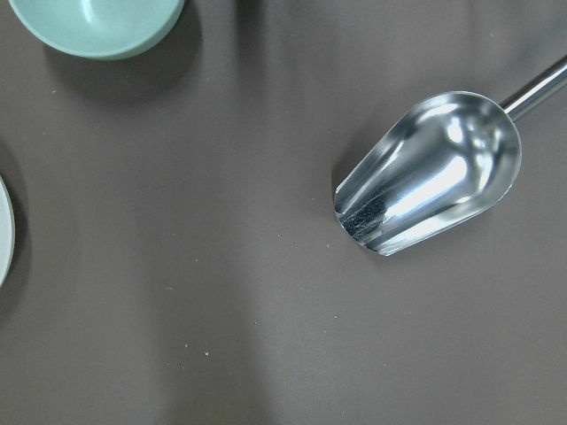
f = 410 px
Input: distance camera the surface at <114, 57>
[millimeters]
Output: 302 mm
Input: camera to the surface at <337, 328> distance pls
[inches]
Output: 14 in
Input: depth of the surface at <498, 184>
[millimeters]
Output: 315 mm
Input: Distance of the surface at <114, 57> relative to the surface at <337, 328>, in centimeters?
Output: 28 cm
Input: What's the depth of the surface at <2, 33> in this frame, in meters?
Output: 0.35 m
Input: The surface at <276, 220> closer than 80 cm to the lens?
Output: yes
